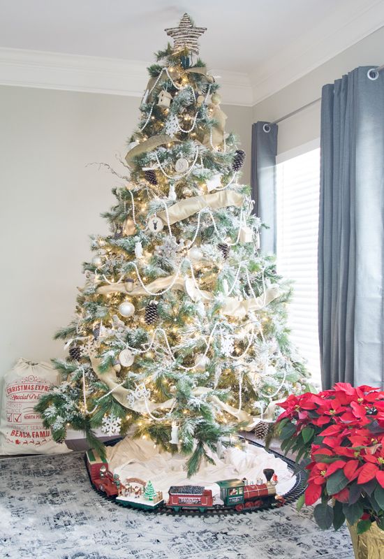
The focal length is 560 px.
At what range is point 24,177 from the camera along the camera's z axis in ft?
13.3

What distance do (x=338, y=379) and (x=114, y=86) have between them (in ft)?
8.82

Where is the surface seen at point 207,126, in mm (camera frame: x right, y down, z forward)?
(87, -848, 3084)

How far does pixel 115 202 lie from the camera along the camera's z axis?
4.24 metres

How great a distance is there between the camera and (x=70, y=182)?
4.15m

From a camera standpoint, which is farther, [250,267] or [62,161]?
[62,161]

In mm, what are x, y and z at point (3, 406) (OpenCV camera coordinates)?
(-1301, 873, 3838)

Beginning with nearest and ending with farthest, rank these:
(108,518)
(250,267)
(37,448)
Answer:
(108,518)
(250,267)
(37,448)

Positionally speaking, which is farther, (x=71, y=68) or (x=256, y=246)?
(x=71, y=68)

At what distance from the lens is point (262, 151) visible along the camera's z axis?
423 cm

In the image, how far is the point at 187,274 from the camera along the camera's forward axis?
9.70 feet

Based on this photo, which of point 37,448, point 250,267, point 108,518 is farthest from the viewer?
point 37,448

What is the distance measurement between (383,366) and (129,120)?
2.62m

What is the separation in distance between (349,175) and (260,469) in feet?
5.59

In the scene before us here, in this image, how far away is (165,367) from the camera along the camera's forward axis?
9.16ft

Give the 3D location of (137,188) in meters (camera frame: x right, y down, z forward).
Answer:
(-0.31, -0.51, 3.11)

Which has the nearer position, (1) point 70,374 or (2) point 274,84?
(1) point 70,374

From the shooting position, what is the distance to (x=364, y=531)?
5.89 ft

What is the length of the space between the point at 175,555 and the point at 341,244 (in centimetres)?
187

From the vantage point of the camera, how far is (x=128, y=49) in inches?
155

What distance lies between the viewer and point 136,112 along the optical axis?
430cm

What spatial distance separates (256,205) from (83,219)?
1.33 meters

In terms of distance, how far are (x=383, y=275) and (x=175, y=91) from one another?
1.55 m
